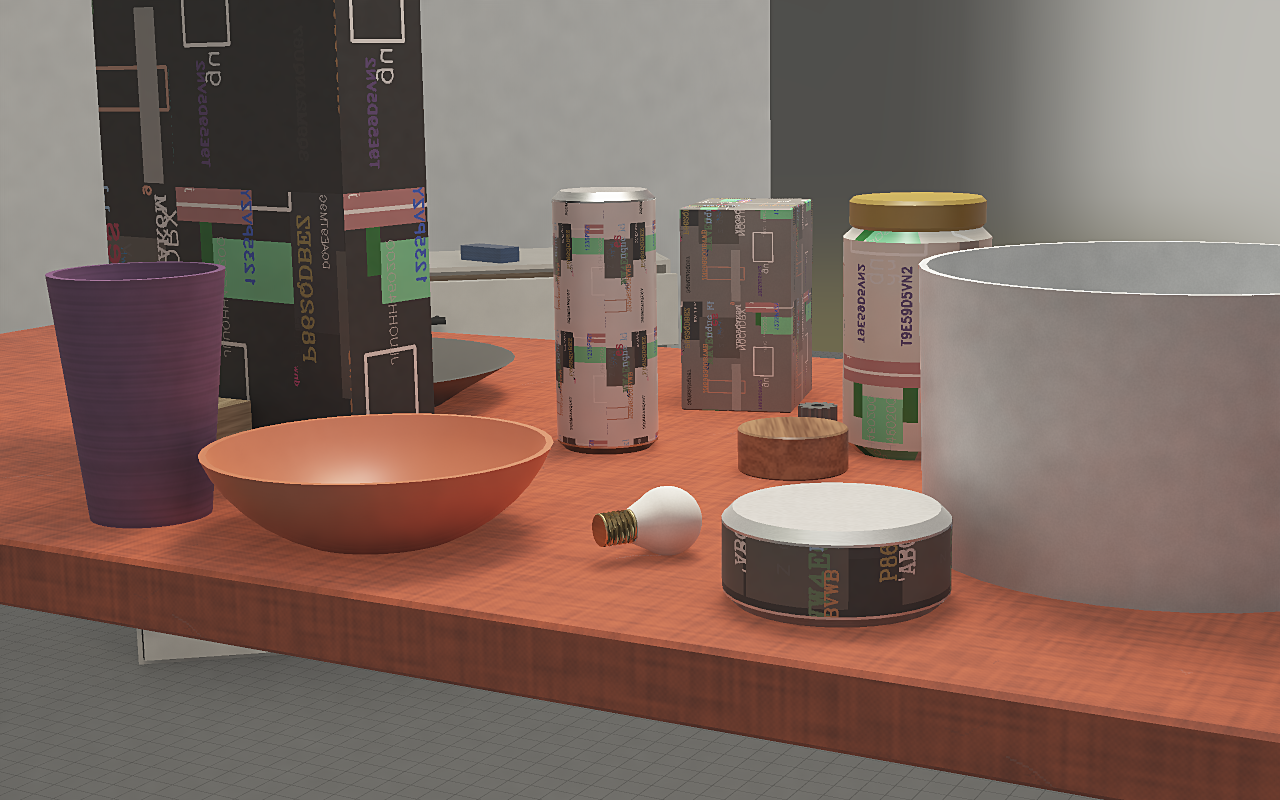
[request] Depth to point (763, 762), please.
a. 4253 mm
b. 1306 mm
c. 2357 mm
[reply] c
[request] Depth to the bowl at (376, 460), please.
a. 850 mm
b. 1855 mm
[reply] a
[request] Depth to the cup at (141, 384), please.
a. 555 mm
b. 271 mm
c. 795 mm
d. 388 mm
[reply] c
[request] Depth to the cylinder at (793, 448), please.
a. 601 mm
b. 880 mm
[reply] b
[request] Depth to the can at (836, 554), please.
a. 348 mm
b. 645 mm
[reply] b
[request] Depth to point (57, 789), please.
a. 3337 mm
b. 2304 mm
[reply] b
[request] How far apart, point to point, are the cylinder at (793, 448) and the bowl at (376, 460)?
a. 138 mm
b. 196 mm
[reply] b
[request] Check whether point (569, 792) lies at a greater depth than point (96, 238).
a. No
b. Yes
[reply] a
